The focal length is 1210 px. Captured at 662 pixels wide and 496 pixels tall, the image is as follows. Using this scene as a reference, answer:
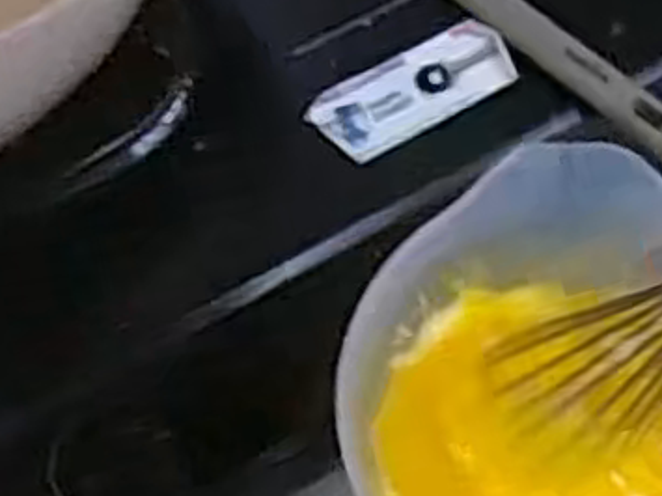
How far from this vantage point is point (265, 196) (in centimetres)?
59.5

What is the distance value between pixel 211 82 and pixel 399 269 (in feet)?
0.658

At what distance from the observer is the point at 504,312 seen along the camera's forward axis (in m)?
0.456

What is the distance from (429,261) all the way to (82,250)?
218mm

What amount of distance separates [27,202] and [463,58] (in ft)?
0.668

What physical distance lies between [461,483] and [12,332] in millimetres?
244

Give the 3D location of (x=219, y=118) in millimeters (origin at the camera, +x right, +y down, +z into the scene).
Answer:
(-52, -62, 581)

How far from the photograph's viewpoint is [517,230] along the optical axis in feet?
1.374

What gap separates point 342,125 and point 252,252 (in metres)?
0.105

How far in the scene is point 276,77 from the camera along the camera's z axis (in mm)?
586

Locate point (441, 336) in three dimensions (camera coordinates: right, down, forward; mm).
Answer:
(41, 32, 444)

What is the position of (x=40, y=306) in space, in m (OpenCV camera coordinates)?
(-0.131, 0.026, 0.575)

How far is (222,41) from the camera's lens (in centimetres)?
57.5

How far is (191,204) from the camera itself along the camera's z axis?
0.590 metres

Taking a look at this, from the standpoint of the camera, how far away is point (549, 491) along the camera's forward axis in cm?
41.5

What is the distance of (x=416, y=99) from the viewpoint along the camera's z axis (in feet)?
1.723

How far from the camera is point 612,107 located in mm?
497
